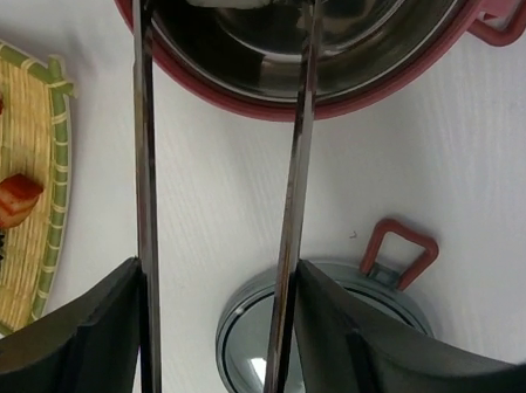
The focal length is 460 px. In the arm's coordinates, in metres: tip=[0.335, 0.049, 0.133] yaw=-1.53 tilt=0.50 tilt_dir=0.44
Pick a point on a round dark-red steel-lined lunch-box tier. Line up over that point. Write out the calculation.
Round dark-red steel-lined lunch-box tier: at (370, 96)
Where the gripper would land: (265, 156)
Offset right in the image ≈ 0.048 m
Offset up in the image ≈ 0.046 m
Image right, in the arm's axes = (cos(yaw), sin(yaw)) = (cos(-1.53), sin(-1.53)) = (0.041, -0.999)
Image up, in the arm's axes = (-sin(yaw), cos(yaw)) = (0.999, 0.041)
Move = offset right × image right + offset up × image up = 0.048 × (0.041, -0.999) + 0.046 × (0.999, 0.041) = (0.048, -0.046) m
Goal = tip + move = (0.335, 0.049) + (0.048, -0.046) = (0.383, 0.003) m
Distance to move = √(0.048² + (-0.046)²) = 0.066 m
Lined up already (within 0.02 m)? 0.066 ≥ 0.02, so no
